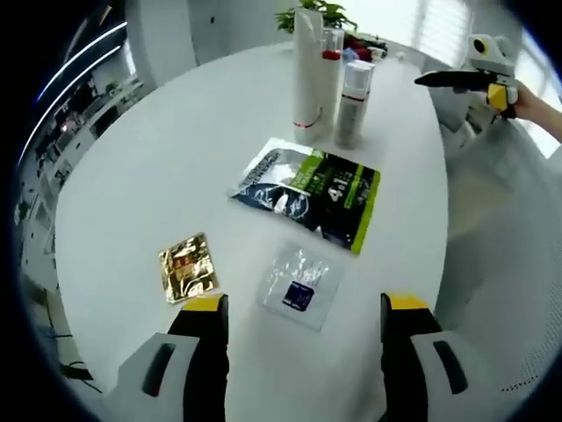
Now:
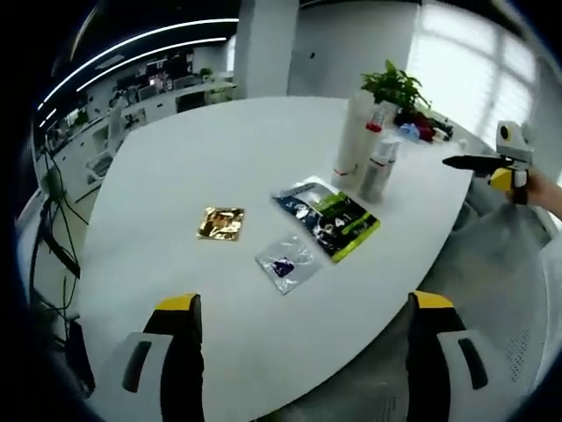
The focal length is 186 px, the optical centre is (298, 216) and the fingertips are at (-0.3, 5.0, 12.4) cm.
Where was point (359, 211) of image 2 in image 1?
[349, 167]
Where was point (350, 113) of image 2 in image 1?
[301, 45]
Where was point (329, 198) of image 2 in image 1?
[305, 163]
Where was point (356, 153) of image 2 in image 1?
[317, 93]
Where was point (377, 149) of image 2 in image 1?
[348, 80]
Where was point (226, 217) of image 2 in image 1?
[188, 257]
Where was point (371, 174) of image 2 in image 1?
[349, 114]
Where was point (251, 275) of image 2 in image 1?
[265, 327]
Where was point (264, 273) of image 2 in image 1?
[280, 317]
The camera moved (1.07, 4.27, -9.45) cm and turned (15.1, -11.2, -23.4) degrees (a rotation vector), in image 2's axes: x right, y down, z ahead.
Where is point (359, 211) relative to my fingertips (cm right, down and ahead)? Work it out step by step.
Same point in image 1: (349, 167)
Lens distortion: small
Corrected for the turn = (349, 167) rotated by (-15.1, 11.2, 23.4) degrees = (395, 247)
Parallax in x = 395 - 359 = 36 px
Pixels from centre = 395 - 298 = 97 px
Depth = (focal length * move right - pixels from centre * move ahead) / parallax = (186 * 1.07 - 97 * (-9.45)) / 36 = (199.02 - (-916.65)) / 36 = 1115.67 / 36 = 31.0 cm
Right of the camera: about 10.5 cm
Down from the camera: about -1.0 cm
From the fingertips = (right, down, depth) - fingertips = (10.5, -1.0, 31.0) - (-0.3, 5.0, 12.4) = (10.8, -6.0, 18.6) cm
Between the fingers? no
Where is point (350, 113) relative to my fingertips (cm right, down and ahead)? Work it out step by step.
Same point in image 1: (301, 45)
Lens distortion: too large to triangulate
Depth: about 24.7 cm
Right of the camera: about 8.0 cm
Down from the camera: about -15.8 cm
From the fingertips = (right, down, depth) - fingertips = (8.0, -15.8, 24.7) - (-0.3, 5.0, 12.4) = (8.3, -20.8, 12.3) cm
Between the fingers? no
